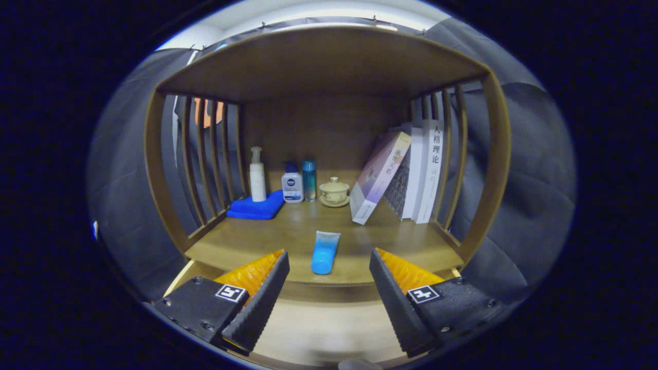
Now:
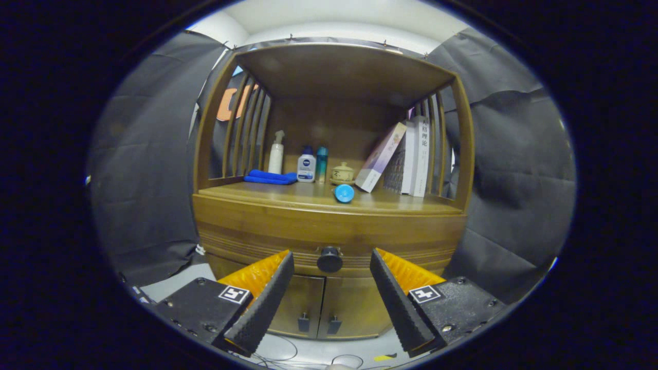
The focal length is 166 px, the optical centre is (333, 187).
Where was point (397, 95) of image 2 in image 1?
[398, 86]
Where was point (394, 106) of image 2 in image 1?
[393, 95]
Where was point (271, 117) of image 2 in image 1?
[243, 127]
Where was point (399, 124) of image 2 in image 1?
[401, 135]
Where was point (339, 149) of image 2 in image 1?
[328, 158]
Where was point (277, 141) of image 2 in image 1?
[255, 158]
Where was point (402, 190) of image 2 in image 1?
[403, 215]
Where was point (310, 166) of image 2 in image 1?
[296, 186]
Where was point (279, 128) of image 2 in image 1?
[255, 140]
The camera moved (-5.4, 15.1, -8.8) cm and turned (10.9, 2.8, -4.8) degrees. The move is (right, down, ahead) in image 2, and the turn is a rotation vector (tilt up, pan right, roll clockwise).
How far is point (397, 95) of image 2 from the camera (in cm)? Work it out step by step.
Match in image 1: (398, 86)
Lens distortion: too large to triangulate
Depth ~ 44.0 cm
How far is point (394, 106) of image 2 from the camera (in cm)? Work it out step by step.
Match in image 1: (393, 95)
Lens distortion: too large to triangulate
Depth ~ 53.5 cm
